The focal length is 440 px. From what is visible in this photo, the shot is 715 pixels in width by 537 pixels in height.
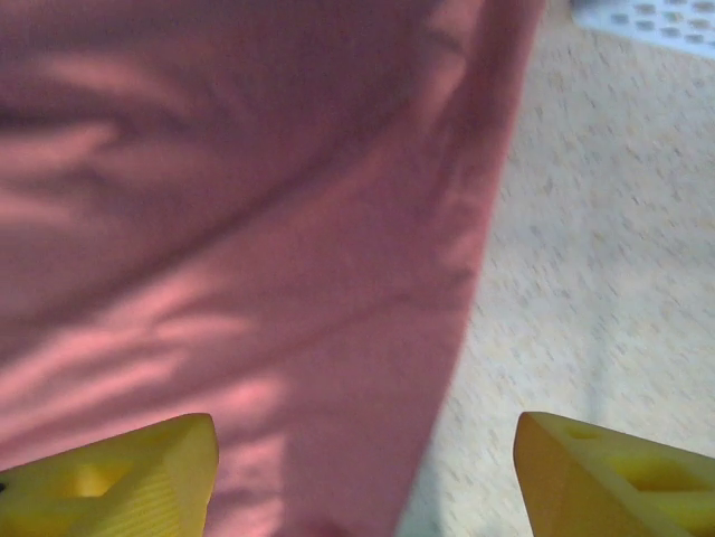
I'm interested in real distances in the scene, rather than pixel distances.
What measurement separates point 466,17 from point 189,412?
247mm

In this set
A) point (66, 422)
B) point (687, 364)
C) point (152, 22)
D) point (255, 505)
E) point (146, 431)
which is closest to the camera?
point (146, 431)

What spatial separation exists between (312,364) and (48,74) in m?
0.18

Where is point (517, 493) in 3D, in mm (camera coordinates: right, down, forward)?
(105, 145, 286)

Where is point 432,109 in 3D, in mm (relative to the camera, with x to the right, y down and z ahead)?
(37, -83, 222)

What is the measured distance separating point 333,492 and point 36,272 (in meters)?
0.20

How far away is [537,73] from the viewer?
0.749ft

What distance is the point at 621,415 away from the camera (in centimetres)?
28.8

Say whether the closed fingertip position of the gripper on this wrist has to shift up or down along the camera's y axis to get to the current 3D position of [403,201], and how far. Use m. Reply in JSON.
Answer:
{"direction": "up", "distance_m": 0.072}

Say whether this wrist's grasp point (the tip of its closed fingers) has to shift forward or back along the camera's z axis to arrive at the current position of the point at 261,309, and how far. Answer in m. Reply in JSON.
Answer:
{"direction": "forward", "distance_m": 0.134}

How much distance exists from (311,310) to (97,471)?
163mm

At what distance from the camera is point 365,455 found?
257mm

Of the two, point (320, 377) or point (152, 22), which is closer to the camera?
point (152, 22)

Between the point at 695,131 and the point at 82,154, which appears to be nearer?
the point at 82,154

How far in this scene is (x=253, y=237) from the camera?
219 millimetres

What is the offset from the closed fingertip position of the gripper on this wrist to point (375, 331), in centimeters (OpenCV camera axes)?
(0.8, -0.2, 14.9)

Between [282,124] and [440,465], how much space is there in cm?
21.8

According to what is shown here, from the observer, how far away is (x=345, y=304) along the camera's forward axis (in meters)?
0.23

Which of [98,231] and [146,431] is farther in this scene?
[98,231]

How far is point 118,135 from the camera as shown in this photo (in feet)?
0.65

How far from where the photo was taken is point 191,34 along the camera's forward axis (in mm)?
194

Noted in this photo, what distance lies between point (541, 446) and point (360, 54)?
0.19 m

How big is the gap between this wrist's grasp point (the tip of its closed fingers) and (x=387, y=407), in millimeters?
166

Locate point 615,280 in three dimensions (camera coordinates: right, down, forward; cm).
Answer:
(15.6, 0.4, 26.5)

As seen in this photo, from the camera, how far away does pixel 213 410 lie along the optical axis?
23.3cm

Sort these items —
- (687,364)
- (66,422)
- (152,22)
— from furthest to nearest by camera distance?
(687,364)
(66,422)
(152,22)

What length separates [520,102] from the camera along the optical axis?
0.753 ft
